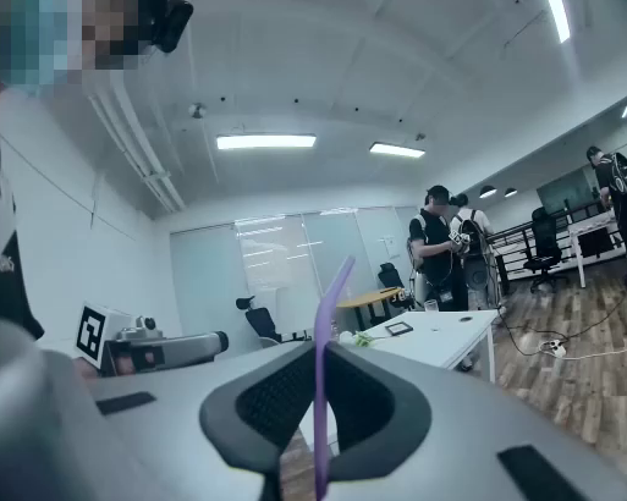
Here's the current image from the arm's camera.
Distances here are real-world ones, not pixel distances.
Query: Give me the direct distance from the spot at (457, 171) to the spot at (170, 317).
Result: 5.894 m
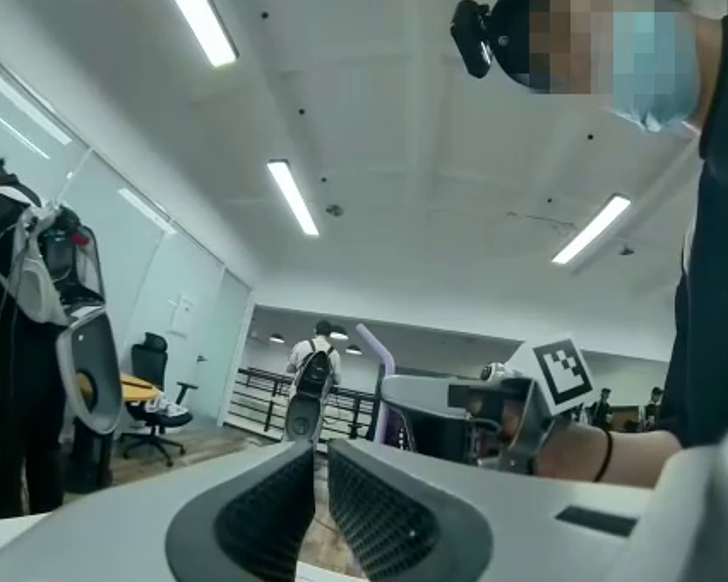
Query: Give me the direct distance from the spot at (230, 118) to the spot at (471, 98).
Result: 2.559 m
